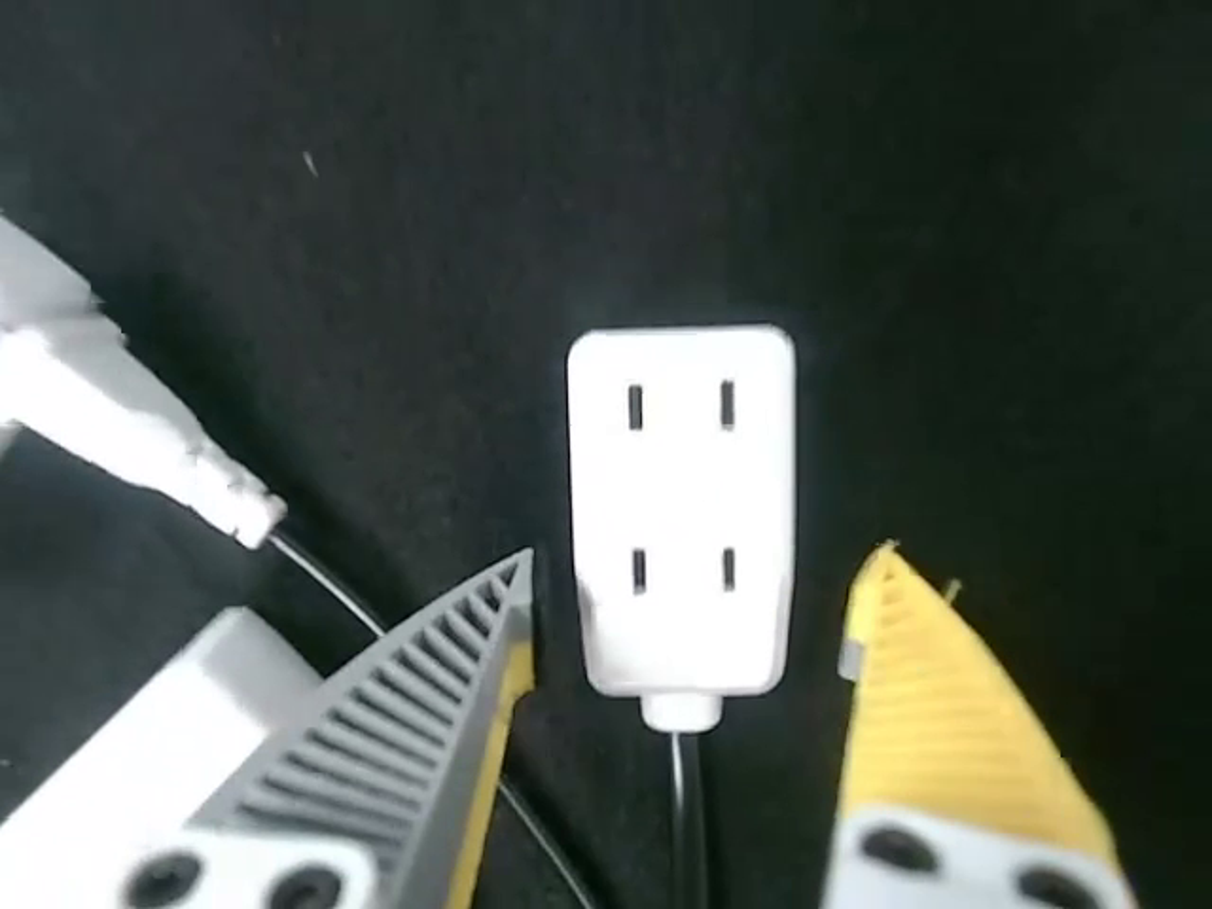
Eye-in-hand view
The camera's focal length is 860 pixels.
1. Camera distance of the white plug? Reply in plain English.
That's 4.6in.
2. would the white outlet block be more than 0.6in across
yes
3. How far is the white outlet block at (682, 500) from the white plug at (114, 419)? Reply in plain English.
Looks like 3.1in.
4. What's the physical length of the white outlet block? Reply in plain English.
Looks like 2.3in.
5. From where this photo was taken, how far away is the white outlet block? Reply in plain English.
The camera is 4.8in from the white outlet block.
